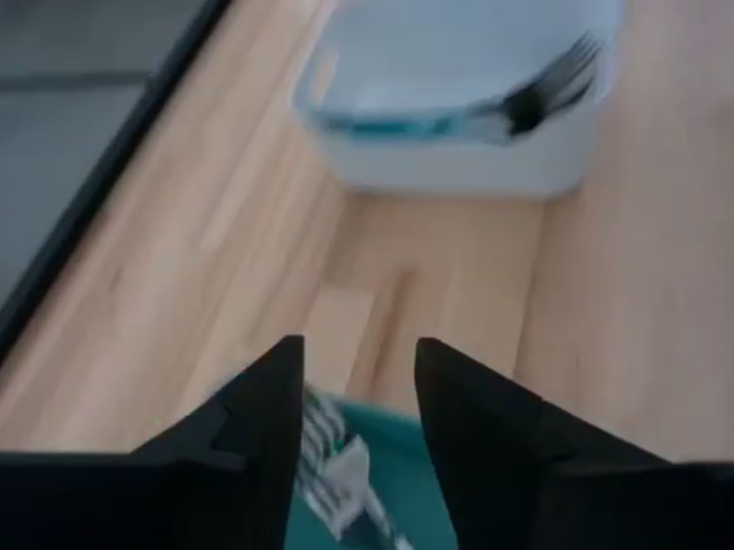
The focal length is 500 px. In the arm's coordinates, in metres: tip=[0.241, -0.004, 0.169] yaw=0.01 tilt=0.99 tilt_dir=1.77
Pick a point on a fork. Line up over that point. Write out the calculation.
Fork: pixel (549, 97)
Spot straight below the gripper: (442, 513)
Error right in the image ≈ 0.106 m
Error up in the image ≈ 0.232 m
Image right, in the arm's axes = (cos(yaw), sin(yaw)) = (cos(0.01), sin(0.01)) = (1.000, 0.010)
Image up, in the arm's axes = (-sin(yaw), cos(yaw)) = (-0.010, 1.000)
Move = error right × image right + error up × image up = 0.106 × (1.000, 0.010) + 0.232 × (-0.010, 1.000) = (0.104, 0.233) m
Goal = tip + move = (0.241, -0.004) + (0.104, 0.233) = (0.345, 0.229) m
Distance to move = √(0.104² + 0.233²) = 0.255 m
Lined up already (within 0.02 m)? 0.255 ≥ 0.02, so no
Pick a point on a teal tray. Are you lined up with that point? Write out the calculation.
Teal tray: pixel (402, 472)
Spot straight below the gripper: (442, 513)
Error right in the image ≈ -0.018 m
Error up in the image ≈ 0.021 m
Image right, in the arm's axes = (cos(yaw), sin(yaw)) = (cos(0.01), sin(0.01)) = (1.000, 0.010)
Image up, in the arm's axes = (-sin(yaw), cos(yaw)) = (-0.010, 1.000)
Move = error right × image right + error up × image up = -0.018 × (1.000, 0.010) + 0.021 × (-0.010, 1.000) = (-0.018, 0.021) m
Goal = tip + move = (0.241, -0.004) + (-0.018, 0.021) = (0.223, 0.017) m
Distance to move = √((-0.018)² + 0.021²) = 0.028 m
Lined up (within 0.02 m)? 0.028 ≥ 0.02, so no
